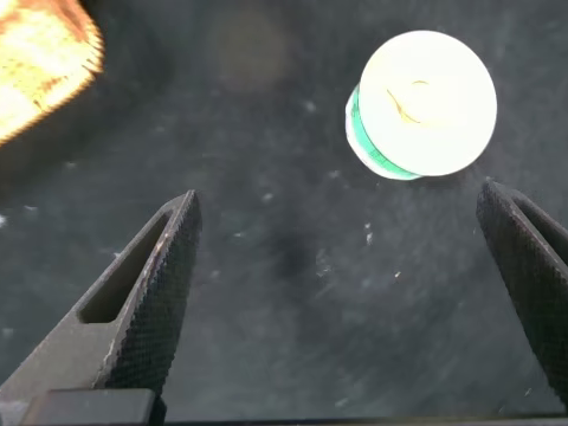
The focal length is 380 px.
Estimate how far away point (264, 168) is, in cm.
19.6
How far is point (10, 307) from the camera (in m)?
0.173
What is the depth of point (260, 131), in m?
0.197
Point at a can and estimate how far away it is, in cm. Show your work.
Pixel: (423, 104)
Edges: (361, 79), (488, 142)
Size in the image = √((488 − 361)² + (142 − 79)²) = 142 px
True size ≈ 6.6 cm
Depth = focal length × true size ÷ size in the image = 380 × 6.6 ÷ 142 = 17.7 cm
